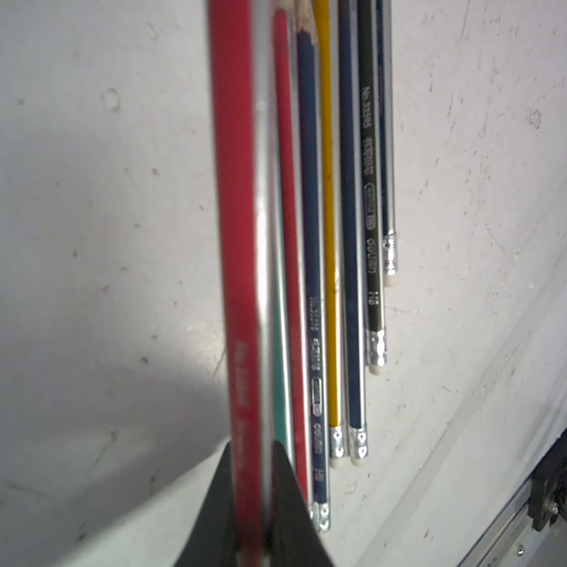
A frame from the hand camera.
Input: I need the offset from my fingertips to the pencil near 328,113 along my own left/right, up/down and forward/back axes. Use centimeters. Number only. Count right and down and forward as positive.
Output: [2.1, -8.7, 4.5]
